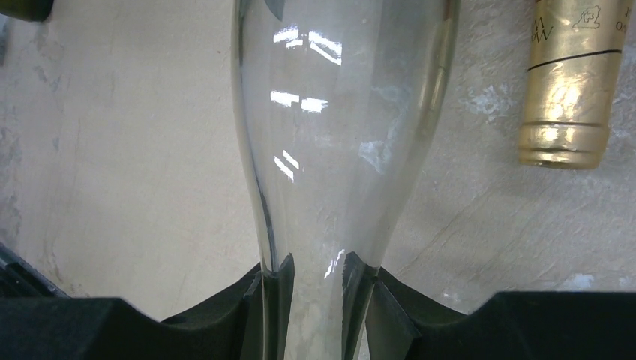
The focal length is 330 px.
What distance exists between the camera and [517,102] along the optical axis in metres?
0.164

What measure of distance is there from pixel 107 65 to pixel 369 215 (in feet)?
1.055

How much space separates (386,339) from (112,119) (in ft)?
1.197

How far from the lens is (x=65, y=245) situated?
15.64 inches

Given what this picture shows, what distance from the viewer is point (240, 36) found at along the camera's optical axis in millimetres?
245

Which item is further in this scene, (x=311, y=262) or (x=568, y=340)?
(x=311, y=262)

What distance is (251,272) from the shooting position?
0.119 metres

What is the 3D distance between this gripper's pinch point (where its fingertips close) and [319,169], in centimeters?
8.1

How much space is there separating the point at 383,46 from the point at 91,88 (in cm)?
33.2

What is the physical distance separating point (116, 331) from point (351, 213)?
175mm

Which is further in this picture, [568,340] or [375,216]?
[375,216]

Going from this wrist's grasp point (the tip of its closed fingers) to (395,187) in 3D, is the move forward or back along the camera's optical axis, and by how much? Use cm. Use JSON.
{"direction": "forward", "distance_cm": 4.9}

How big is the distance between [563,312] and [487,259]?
6.19 inches

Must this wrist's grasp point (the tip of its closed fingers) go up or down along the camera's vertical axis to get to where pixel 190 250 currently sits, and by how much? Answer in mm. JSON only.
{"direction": "down", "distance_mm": 23}

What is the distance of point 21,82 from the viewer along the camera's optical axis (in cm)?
43.2

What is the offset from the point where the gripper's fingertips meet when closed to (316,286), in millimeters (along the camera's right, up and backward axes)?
(-2, -27, -55)

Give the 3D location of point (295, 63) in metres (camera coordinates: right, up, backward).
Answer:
(-0.019, 0.081, -0.218)

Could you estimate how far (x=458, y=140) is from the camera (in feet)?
0.585

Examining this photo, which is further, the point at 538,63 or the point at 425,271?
the point at 425,271

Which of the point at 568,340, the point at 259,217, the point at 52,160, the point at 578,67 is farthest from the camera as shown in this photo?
the point at 52,160

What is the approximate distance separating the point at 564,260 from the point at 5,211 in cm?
67.3

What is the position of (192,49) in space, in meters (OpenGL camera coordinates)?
(-0.112, 0.115, -0.275)

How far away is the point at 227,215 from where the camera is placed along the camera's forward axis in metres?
0.264

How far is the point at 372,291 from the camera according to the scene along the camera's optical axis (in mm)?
101

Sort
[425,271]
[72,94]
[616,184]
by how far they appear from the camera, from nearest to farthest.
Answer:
[616,184], [425,271], [72,94]

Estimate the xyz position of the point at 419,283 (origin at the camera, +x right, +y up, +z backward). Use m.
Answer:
(0.057, -0.059, -0.192)

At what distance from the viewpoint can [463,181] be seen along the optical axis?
0.585 ft
